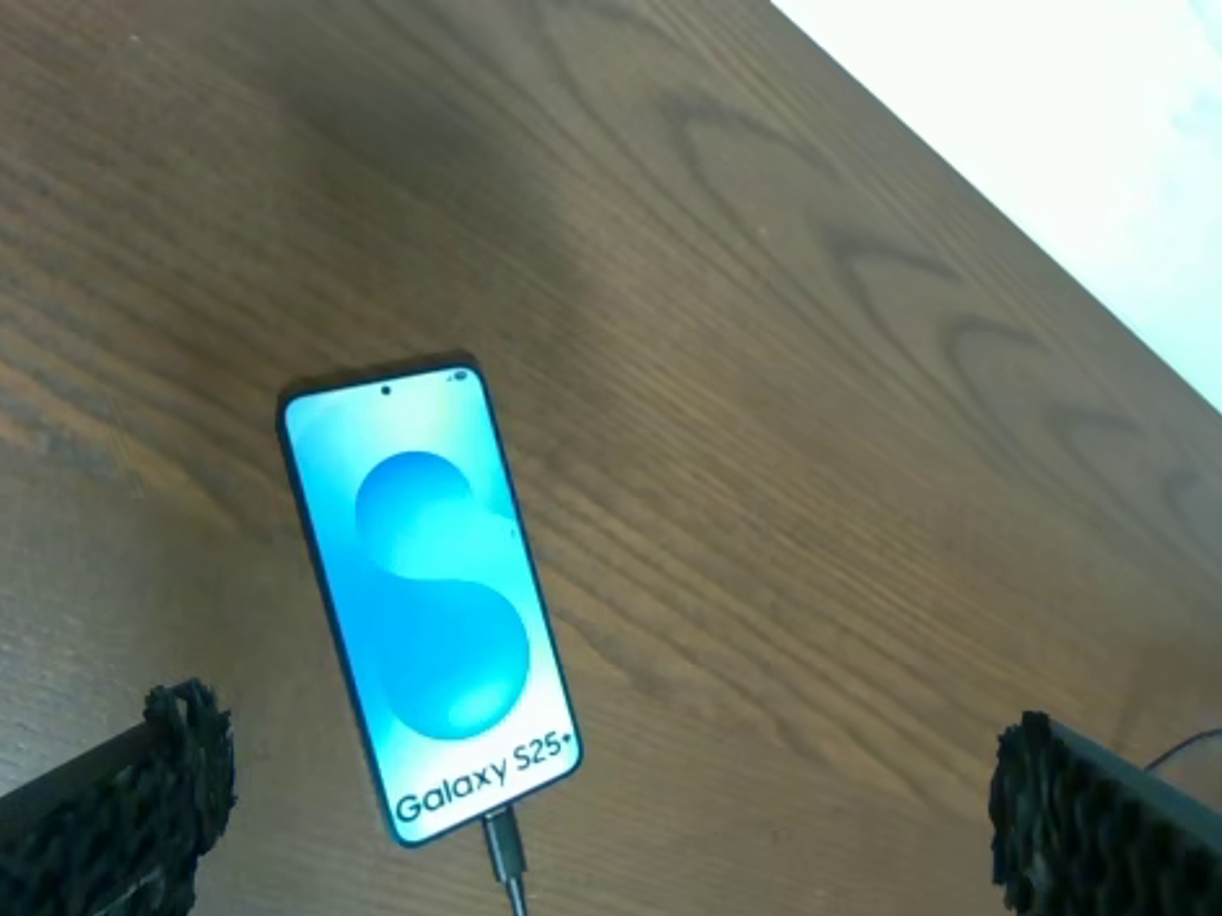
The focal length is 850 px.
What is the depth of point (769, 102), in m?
0.424
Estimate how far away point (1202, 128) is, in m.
0.428
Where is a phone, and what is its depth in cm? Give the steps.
Pixel: (400, 476)
Edges: (371, 369), (491, 812)
Span in the image = sqrt((491 - 371)^2 + (812 - 369)^2) = 459 px
True span ≈ 16.2 cm
Depth = focal length * true span / span in the image = 850 * 16.2 / 459 = 30.0 cm
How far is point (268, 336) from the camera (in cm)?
28.4
